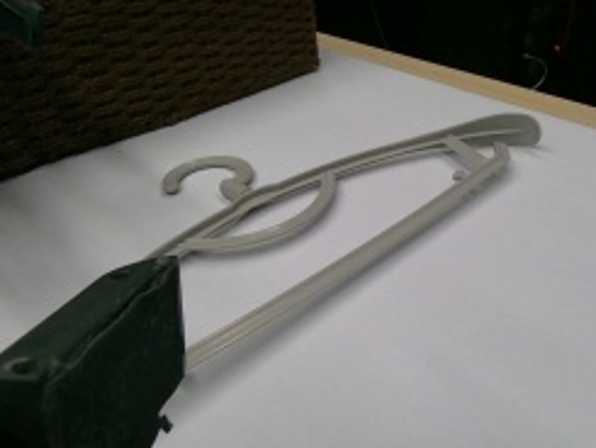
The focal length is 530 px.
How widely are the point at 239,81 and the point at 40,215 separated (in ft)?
0.746

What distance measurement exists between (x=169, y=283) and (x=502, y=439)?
0.603 feet

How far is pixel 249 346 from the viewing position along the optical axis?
0.270 m

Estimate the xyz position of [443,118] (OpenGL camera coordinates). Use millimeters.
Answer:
(132, 96, -468)

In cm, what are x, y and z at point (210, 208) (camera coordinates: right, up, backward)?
(-6.0, 1.1, -38.0)

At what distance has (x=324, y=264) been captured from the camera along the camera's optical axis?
1.041ft

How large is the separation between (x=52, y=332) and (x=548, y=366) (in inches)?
9.06

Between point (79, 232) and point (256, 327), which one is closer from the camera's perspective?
point (256, 327)

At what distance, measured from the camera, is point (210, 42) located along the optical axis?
0.493 m

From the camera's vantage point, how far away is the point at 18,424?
0.062m

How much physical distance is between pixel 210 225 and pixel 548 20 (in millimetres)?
1679

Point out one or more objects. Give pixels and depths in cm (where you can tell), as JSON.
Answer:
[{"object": "basket", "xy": [113, 45], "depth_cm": 43.9}, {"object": "hanger", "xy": [334, 232]}]

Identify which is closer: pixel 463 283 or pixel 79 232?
pixel 463 283

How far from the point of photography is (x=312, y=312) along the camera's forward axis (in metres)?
0.284

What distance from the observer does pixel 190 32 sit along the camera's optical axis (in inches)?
18.74

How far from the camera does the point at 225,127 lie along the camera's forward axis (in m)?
0.486

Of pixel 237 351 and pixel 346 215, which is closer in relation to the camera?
pixel 237 351

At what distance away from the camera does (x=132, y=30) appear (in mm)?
444
